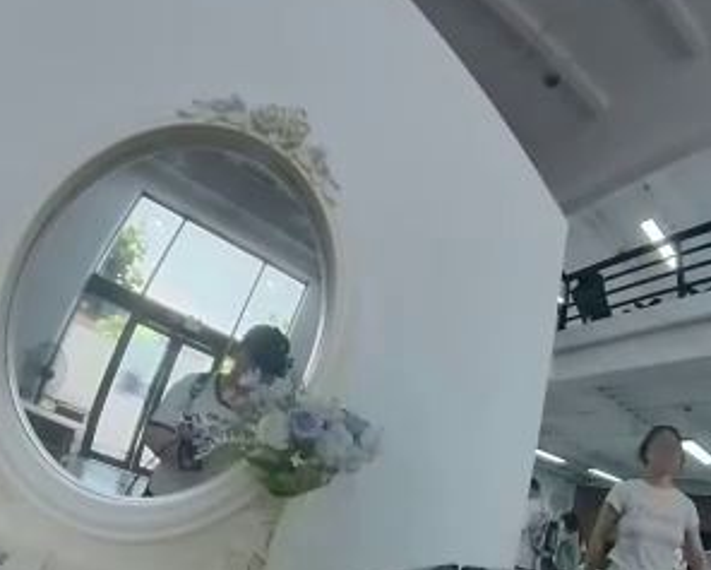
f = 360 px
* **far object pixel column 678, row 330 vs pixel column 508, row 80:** pixel column 508, row 80
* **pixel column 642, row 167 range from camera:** 3.31 m
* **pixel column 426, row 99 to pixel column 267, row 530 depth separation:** 0.48 m
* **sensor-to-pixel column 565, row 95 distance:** 3.80 m
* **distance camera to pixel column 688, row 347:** 1.83 m
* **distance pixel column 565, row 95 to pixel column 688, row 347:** 3.33 m
